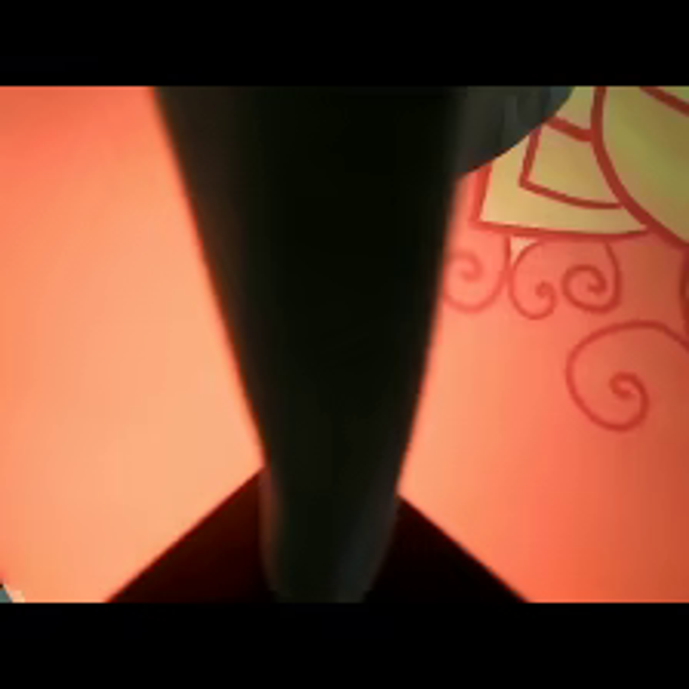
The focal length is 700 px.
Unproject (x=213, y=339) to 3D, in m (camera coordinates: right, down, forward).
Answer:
(-0.035, -0.018, 0.293)

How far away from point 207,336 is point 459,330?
0.103 metres

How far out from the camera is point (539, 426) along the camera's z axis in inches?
11.14

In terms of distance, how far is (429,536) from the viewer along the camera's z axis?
0.126 meters

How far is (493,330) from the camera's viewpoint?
0.285 meters

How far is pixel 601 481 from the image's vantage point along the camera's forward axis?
0.924 feet

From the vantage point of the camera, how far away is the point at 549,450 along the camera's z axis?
0.282 meters

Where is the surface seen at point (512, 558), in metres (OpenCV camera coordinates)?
(0.084, 0.069, 0.277)

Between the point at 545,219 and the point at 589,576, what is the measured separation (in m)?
0.144

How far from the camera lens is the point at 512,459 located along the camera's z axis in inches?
11.06

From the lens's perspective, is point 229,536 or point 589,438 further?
point 589,438

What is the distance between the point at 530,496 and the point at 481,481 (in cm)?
2.0

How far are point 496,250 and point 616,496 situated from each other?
11.0cm

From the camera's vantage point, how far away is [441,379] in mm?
283

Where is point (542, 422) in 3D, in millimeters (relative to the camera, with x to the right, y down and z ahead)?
(98, 16, 283)

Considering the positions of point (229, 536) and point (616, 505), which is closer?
point (229, 536)

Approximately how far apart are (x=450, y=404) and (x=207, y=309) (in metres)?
0.107

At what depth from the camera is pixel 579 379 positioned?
0.937ft

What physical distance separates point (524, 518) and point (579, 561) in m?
0.027

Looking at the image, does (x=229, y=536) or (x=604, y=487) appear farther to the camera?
(x=604, y=487)

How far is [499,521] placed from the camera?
278mm
